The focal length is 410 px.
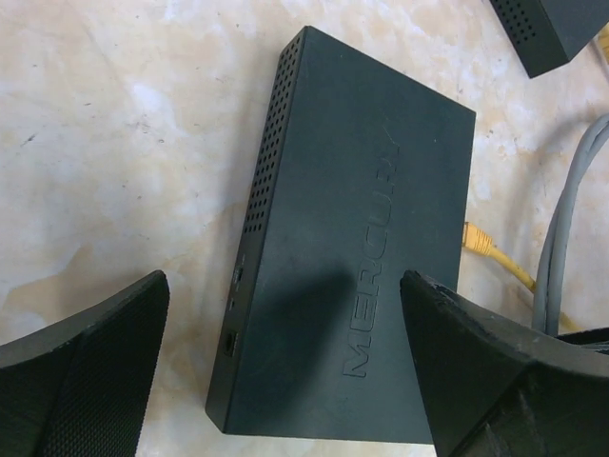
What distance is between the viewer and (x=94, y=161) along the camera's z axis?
147 mm

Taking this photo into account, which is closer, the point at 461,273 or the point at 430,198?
the point at 430,198

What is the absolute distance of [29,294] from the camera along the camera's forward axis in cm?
13.3

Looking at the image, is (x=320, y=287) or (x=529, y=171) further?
(x=529, y=171)

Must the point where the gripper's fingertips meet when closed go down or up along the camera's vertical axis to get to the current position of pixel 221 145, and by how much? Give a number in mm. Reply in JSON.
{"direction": "up", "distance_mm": 54}

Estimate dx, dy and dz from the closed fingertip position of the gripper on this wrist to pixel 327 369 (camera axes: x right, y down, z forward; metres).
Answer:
(0.016, 0.034, 0.008)

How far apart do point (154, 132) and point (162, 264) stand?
0.051 meters

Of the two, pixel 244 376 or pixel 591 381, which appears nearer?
pixel 591 381

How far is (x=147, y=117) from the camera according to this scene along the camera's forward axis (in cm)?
15.7

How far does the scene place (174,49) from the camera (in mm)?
164

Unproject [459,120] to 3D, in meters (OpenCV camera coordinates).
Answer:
(0.075, -0.053, 0.203)

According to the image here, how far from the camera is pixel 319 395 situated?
0.154 m

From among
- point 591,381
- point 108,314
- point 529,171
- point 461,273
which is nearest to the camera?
point 591,381

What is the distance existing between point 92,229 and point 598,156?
1.102 ft

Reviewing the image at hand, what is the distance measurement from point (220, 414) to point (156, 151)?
100 mm

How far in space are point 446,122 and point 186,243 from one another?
0.134 metres

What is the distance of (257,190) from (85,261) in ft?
0.227

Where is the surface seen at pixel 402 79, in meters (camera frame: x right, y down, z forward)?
(0.044, -0.067, 0.188)

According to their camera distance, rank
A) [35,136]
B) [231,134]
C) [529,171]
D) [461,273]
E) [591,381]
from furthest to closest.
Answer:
[529,171] → [461,273] → [231,134] → [35,136] → [591,381]

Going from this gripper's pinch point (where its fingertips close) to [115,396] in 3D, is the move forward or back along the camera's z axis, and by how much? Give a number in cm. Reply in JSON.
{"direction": "back", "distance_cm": 5.0}

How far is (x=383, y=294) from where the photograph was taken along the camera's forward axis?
0.173 m

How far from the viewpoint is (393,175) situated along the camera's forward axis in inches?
7.11

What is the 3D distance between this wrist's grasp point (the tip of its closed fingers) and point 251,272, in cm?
1.3

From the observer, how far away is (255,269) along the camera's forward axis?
0.486 ft

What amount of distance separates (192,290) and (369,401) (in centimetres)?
8.3

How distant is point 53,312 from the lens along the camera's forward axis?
0.447ft

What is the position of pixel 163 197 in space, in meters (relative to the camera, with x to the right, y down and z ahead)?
(-0.055, -0.012, 0.157)
